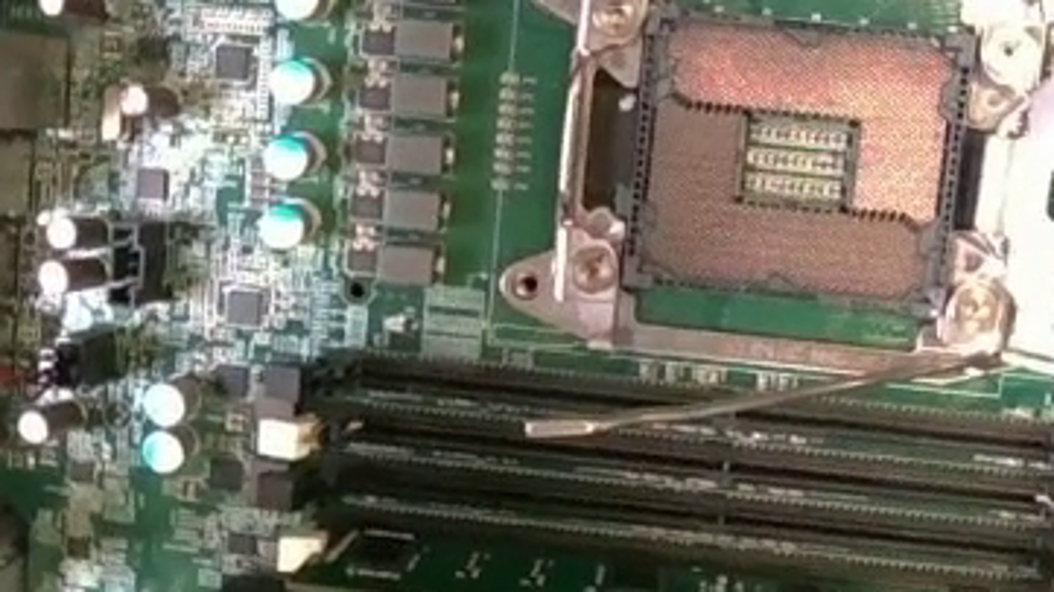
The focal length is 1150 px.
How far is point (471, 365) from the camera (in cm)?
21.8
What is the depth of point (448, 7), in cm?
21.1
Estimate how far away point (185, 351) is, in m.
0.222
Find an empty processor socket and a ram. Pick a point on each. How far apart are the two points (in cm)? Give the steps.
Empty processor socket: at (775, 156), depth ≈ 21.2 cm
Ram: at (687, 573), depth ≈ 21.3 cm
Difference across the image ≈ 7.9 cm
Depth difference = 21.3 - 21.2 = 0.1 cm
Distance = √(difference across the image² + depth difference²) = √(7.9² + 0.1²) = 7.9 cm
